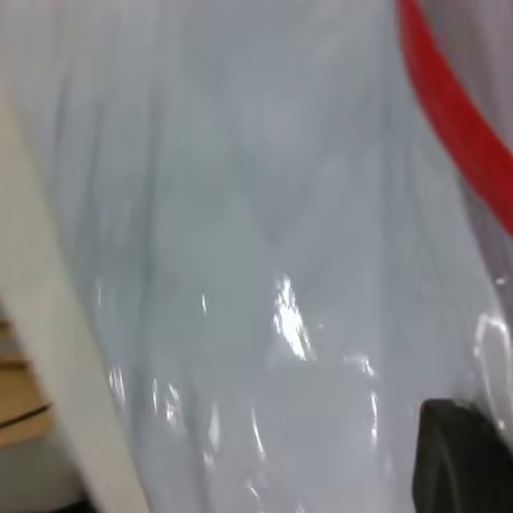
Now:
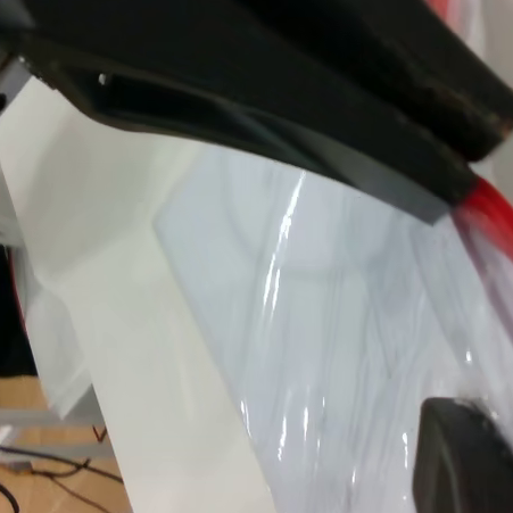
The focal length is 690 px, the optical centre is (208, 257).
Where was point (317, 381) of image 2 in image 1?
[144, 107]
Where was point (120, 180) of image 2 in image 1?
out of view
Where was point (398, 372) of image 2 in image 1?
[216, 59]
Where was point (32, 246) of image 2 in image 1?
out of view
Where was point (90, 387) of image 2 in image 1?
hidden
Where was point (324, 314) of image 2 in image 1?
[138, 26]
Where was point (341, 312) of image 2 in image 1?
[153, 15]
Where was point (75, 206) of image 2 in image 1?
out of view
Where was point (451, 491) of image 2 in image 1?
on the gripper
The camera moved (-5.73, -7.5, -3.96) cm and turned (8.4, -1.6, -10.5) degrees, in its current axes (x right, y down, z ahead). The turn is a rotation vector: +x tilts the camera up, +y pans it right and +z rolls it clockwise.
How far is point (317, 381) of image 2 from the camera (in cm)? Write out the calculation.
In image 1: (144, 107)
Lens distortion: small
With the camera's turn undone = (144, 107) rotated by (-8.4, 1.6, 10.5) degrees = (183, 203)
Parallax in y = 203 - 381 = -178 px
Pixels from centre = 203 - 257 = -54 px
Depth = (focal length * move down - pixels from centre * move ahead) / parallax = (690 * (-7.5) - (-54) * (-3.96)) / (-178) = (-5175 - 213.84) / (-178) = -5388.84 / (-178) = 30.3 cm
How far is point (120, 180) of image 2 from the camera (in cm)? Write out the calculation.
In image 1: out of view, so can't triangulate
Depth: about 44.6 cm
